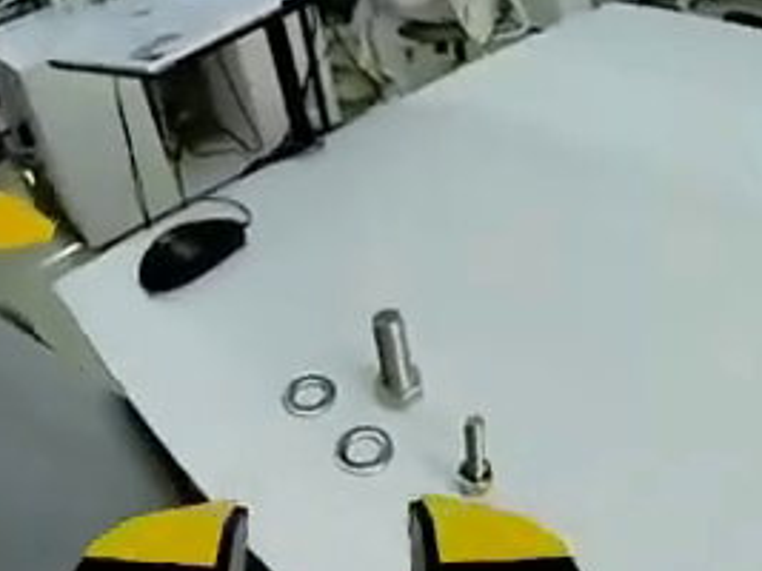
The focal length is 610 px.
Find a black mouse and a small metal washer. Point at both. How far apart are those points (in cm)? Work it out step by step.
Black mouse: pixel (189, 249), depth: about 54.6 cm
Small metal washer: pixel (366, 443), depth: about 35.6 cm
Gap in the image plane: about 18.4 cm
Depth gap = 54.6 - 35.6 = 19.0 cm
Total distance = sqrt(gap in the image plane^2 + depth gap^2) = sqrt(18.4^2 + 19.0^2) = 26.4 cm
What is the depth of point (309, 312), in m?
0.475
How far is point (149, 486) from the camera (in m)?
0.374
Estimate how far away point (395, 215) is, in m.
0.567
